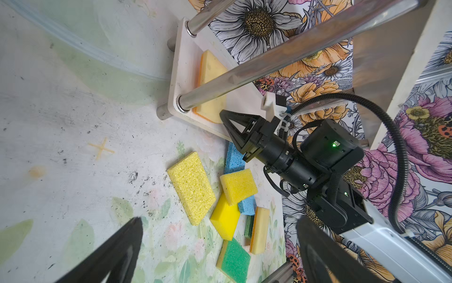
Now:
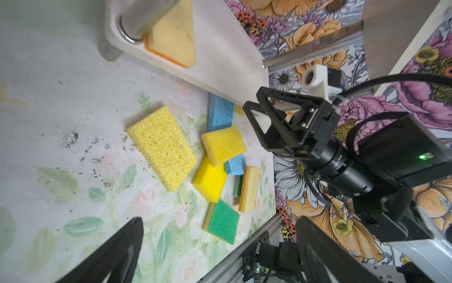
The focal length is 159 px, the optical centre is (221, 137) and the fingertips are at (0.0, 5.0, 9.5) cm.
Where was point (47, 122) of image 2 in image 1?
[122, 164]
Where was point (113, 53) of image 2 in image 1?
[166, 116]
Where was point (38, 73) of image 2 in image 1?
[122, 131]
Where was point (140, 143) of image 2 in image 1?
[176, 182]
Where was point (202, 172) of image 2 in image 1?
[219, 210]
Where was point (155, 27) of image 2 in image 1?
[203, 104]
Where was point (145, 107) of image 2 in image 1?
[181, 153]
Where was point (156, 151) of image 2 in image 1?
[186, 188]
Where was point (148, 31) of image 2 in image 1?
[197, 106]
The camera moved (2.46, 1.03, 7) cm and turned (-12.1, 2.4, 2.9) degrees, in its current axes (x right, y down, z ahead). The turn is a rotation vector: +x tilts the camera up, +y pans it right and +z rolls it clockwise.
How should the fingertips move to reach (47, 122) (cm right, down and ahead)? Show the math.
Match in image 1: (122, 164)
Lens distortion: small
Without the rotation = (122, 164) rotated by (12.1, -2.4, -2.9) degrees = (115, 136)
Shift in x = 115 - 47 = 68 px
Pixels from centre = 115 - 221 = -106 px
Depth = (focal length · move right - pixels from centre · move ahead) / shift = (159 · 2.46 - (-106) · 7) / 68 = (391.14 - (-742)) / 68 = 1133.14 / 68 = 16.7 cm
Right of the camera ≈ -18.3 cm
Down from the camera ≈ -1.4 cm
From the fingertips = (right, down, depth) - fingertips = (-18.3, -1.4, 16.7) - (0.0, 5.0, 9.5) = (-18.3, -6.4, 7.2) cm
If I closed now, would that point be between the fingertips? no
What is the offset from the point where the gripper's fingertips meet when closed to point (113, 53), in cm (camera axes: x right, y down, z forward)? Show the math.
Match in image 1: (166, 116)
Lens distortion: small
Without the rotation = (166, 116) rotated by (12.1, -2.4, -2.9) degrees = (153, 83)
Shift in x = 153 - 113 = 40 px
Pixels from centre = 153 - 221 = -68 px
Depth = (focal length · move right - pixels from centre · move ahead) / shift = (159 · 2.46 - (-68) · 7) / 40 = (391.14 - (-476)) / 40 = 867.14 / 40 = 21.7 cm
Right of the camera ≈ -14.7 cm
Down from the camera ≈ -10.7 cm
From the fingertips = (right, down, depth) - fingertips = (-14.7, -10.7, 21.7) - (0.0, 5.0, 9.5) = (-14.7, -15.7, 12.2) cm
If I closed now, would that point be between the fingertips? no
